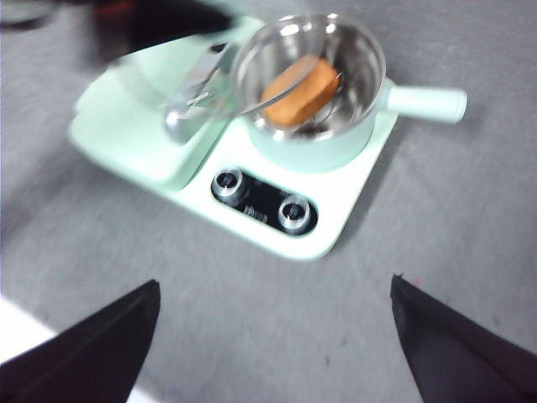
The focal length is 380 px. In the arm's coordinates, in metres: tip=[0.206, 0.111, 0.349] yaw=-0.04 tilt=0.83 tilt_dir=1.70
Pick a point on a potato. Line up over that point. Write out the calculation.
Potato: at (300, 91)
Where the gripper would land: (325, 355)
Gap right in the image: about -0.006 m
Gap up in the image: about 0.235 m
Image right, in the arm's axes = (cos(yaw), sin(yaw)) = (cos(-0.04), sin(-0.04)) = (0.999, -0.040)
Image up, in the arm's axes = (-sin(yaw), cos(yaw)) = (0.040, 0.999)
Move = gap right * image right + gap up * image up = -0.006 * (0.999, -0.040) + 0.235 * (0.040, 0.999) = (0.003, 0.235) m
Goal = tip + move = (0.206, 0.111) + (0.003, 0.235) = (0.209, 0.346) m
Distance to move = sqrt(0.003^2 + 0.235^2) = 0.235 m
Lined up before moving (within 0.02 m)? 0.235 >= 0.02, so no
